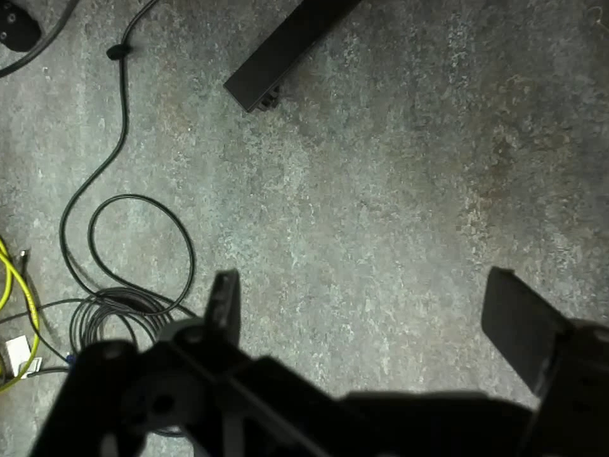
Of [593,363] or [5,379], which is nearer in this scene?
[593,363]

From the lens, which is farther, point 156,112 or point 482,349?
point 156,112

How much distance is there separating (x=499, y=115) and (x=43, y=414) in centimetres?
119.6

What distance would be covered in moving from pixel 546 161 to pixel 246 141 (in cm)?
54.3

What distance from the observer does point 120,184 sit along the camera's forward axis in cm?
99.2

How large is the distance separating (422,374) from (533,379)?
32.55 inches

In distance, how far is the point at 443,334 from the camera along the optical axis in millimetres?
897

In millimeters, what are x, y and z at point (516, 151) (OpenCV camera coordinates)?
(367, -134, 840)

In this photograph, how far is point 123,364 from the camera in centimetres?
10.2

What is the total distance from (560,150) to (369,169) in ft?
1.05

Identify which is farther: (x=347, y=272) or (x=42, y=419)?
(x=42, y=419)

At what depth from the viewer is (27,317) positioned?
3.516 ft

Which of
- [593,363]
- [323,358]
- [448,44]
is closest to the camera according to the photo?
[593,363]

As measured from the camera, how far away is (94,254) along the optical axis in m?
1.01

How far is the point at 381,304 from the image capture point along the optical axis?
912 millimetres

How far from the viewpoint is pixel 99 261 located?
1014mm

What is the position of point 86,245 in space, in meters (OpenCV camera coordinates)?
(-0.494, 0.040, 1.021)

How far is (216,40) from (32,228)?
1.984 ft

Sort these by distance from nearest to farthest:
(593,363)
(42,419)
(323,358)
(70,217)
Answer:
(593,363) < (323,358) < (70,217) < (42,419)

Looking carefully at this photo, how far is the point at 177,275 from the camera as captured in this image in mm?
987

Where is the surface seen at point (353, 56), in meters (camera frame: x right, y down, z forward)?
(0.090, -0.320, 0.874)

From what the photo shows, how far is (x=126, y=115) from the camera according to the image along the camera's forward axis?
970mm

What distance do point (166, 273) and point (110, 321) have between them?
7.25 inches
